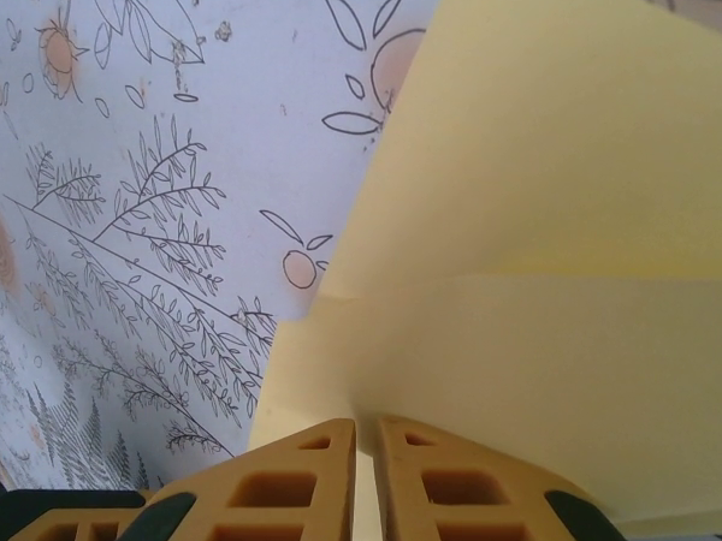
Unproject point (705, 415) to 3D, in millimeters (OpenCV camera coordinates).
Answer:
(42, 18, 56)

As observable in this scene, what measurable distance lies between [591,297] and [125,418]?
168 mm

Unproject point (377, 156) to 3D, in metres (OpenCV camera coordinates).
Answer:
(0.003, -0.018, 0.074)

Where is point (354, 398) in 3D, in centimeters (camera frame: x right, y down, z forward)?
(-0.1, 2.5, 9.2)

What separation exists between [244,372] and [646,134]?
96 mm

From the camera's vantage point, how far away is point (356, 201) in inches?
3.11

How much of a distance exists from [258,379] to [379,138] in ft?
0.22

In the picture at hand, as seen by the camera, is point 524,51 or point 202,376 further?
point 202,376

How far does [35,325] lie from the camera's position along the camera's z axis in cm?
20.1

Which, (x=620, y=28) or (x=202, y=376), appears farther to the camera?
(x=202, y=376)

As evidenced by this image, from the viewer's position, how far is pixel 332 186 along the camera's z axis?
0.266 ft

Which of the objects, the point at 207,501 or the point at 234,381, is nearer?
the point at 207,501

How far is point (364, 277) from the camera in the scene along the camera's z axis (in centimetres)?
8.3

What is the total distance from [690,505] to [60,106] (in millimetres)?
161

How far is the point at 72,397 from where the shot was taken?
202 millimetres

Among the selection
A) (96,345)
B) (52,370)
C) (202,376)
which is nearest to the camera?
(202,376)

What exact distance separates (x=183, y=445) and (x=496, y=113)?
13.8cm

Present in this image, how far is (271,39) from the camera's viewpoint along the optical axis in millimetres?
79

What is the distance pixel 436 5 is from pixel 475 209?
0.090 ft

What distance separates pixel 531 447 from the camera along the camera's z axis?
2.80 inches

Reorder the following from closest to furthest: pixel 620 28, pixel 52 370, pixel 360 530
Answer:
pixel 620 28 < pixel 360 530 < pixel 52 370

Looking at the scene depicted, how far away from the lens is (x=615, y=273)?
58 mm

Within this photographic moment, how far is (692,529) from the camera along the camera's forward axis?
0.06 metres
